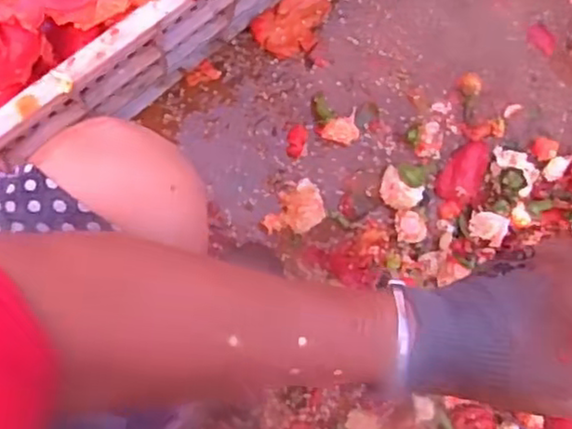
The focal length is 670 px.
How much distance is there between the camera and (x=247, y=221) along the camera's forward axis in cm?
76.8

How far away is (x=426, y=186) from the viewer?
0.796 m

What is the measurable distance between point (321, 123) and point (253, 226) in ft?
0.463

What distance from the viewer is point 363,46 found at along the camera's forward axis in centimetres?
78.5

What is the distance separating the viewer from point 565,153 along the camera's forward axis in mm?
819

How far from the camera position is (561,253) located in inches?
13.23

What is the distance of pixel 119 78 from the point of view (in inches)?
22.30

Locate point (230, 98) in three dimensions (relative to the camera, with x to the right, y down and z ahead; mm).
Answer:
(-64, -134, 761)

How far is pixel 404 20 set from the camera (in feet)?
2.619

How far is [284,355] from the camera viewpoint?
28.9cm

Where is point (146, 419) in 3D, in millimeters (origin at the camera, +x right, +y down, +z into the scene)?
(-75, 108, 364)

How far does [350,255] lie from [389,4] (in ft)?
1.003

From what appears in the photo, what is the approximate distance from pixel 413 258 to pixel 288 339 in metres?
0.514

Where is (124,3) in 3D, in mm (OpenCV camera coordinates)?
(-112, -146, 453)

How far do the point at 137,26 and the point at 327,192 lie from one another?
0.364 metres

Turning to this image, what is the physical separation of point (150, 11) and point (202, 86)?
29.4 cm

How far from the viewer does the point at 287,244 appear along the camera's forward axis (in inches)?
30.27

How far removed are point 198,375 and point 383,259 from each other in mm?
493
